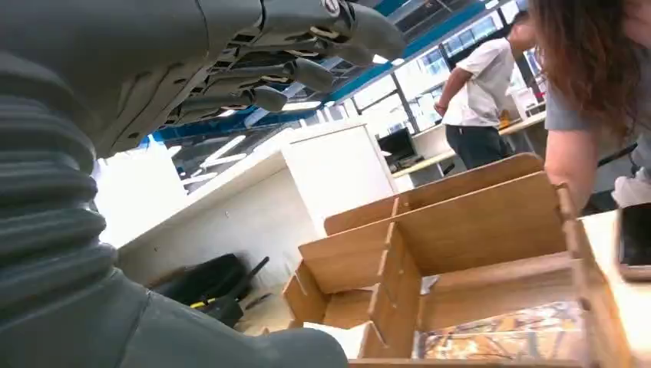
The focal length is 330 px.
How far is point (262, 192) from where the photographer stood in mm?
681

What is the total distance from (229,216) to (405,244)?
0.59 meters

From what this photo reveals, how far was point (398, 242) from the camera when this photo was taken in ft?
0.75

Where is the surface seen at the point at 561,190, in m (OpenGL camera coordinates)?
(0.131, -0.003, -0.185)

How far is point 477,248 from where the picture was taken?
215 millimetres

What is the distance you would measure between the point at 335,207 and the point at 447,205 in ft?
0.74

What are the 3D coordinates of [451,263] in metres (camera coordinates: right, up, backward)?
(0.083, -0.054, -0.227)

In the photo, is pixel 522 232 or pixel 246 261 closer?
pixel 522 232

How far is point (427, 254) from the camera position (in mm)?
232

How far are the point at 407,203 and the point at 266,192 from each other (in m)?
0.46

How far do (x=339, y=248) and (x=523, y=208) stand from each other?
0.13 m

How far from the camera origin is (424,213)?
0.22m

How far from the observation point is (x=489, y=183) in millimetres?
224

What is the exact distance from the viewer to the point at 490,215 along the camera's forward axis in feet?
0.67

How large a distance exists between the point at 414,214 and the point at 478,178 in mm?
52

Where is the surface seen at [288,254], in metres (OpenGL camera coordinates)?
(-0.087, -0.140, -0.674)

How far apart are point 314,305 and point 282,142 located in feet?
0.66

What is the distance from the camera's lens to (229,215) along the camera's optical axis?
2.465ft

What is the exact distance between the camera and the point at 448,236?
0.22 meters
